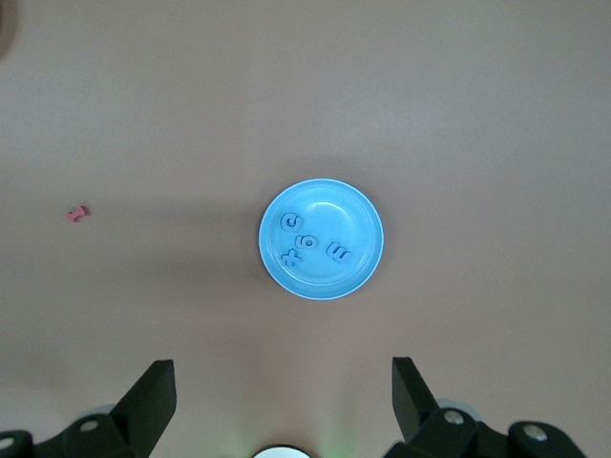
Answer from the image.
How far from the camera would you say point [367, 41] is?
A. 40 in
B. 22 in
B
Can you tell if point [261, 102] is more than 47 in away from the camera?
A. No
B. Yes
A
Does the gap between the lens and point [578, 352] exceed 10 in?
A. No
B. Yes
B
